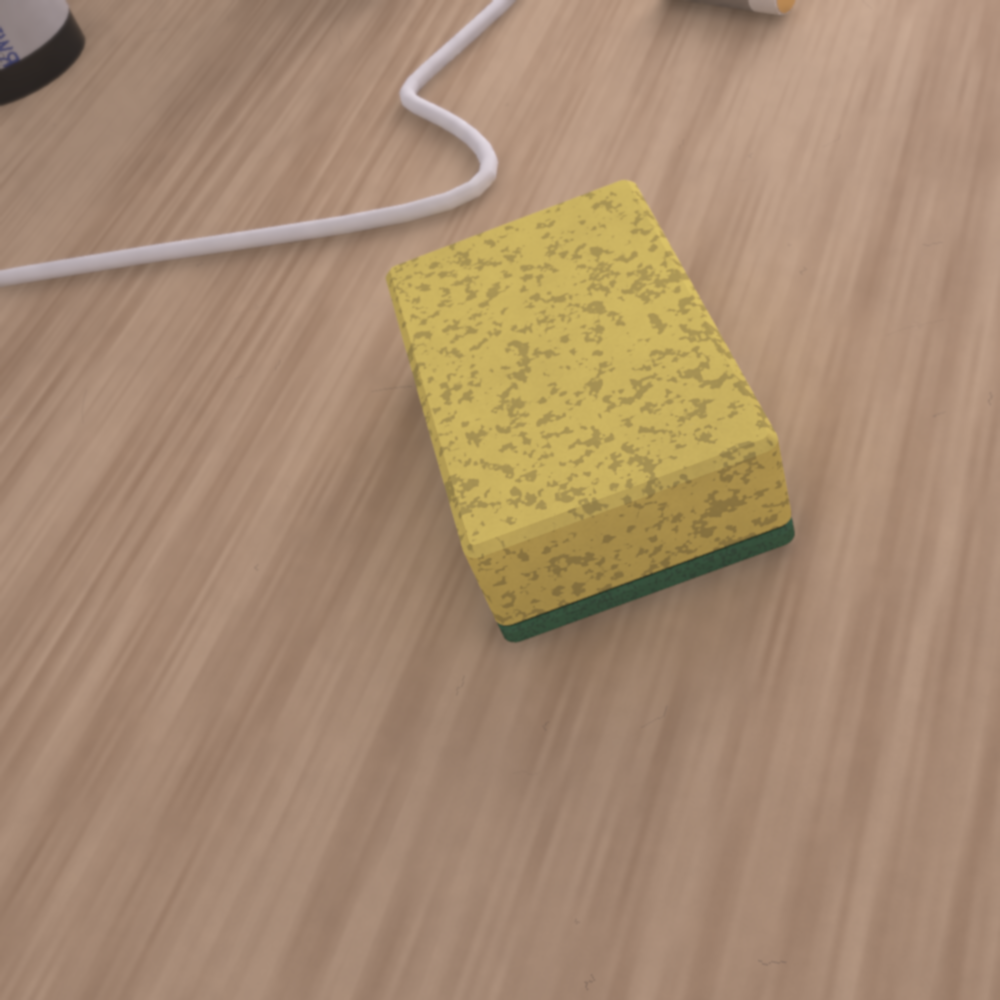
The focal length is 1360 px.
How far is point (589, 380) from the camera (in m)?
0.31
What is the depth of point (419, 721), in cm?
30.3
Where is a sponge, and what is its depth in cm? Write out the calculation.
Pixel: (585, 413)
Edge pixels: (437, 459), (730, 352)
Size in the image = √((730 - 437)² + (459 - 352)²) = 312 px
Actual size ≈ 7.0 cm
Depth = focal length · actual size / size in the image = 1360 · 7.0 / 312 = 30.5 cm
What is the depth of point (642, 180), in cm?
41.2
